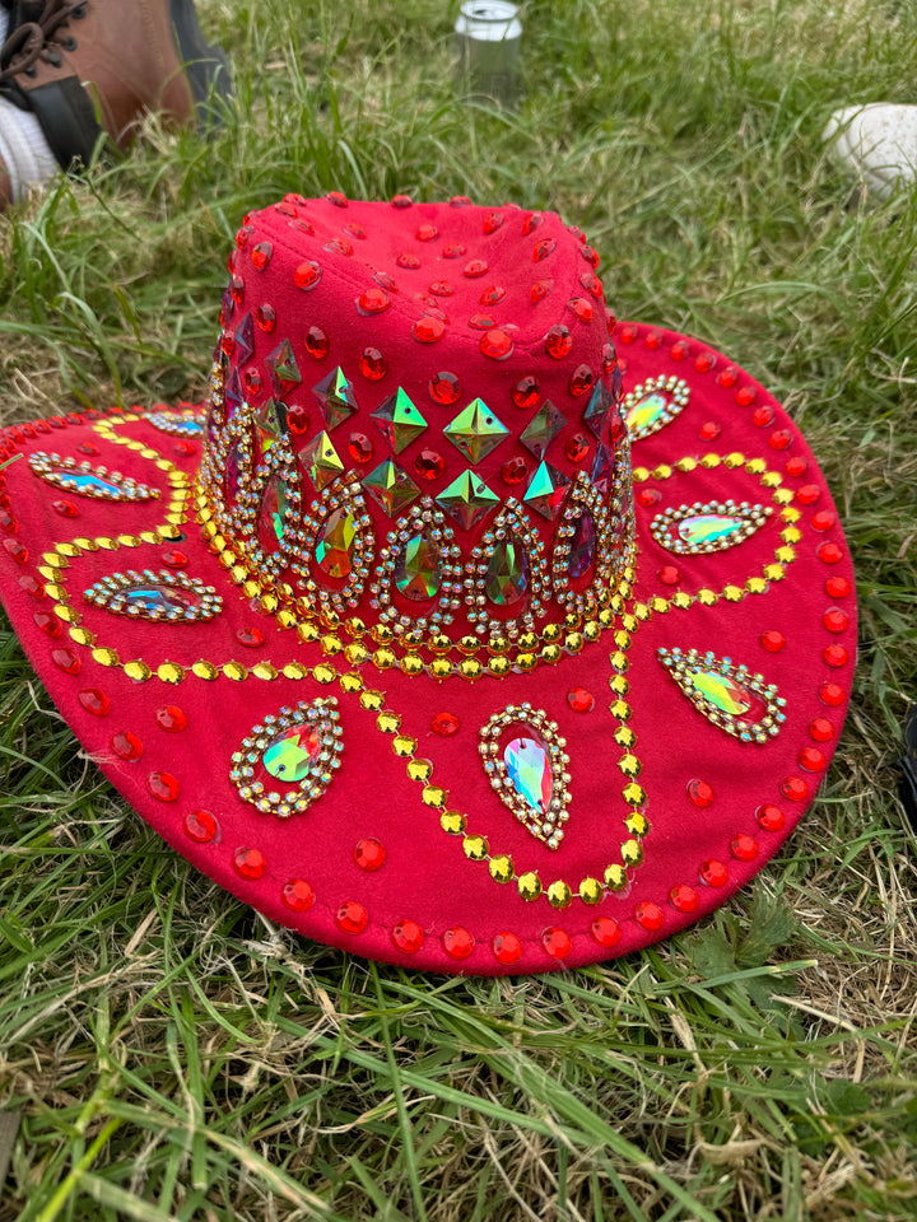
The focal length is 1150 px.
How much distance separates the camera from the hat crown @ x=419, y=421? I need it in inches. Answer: 15.6 inches
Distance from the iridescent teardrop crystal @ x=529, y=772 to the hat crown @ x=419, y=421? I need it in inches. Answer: 5.2 inches
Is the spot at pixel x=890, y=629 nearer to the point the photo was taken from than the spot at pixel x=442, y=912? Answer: No
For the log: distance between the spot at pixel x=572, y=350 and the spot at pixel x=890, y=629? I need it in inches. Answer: 9.5 inches
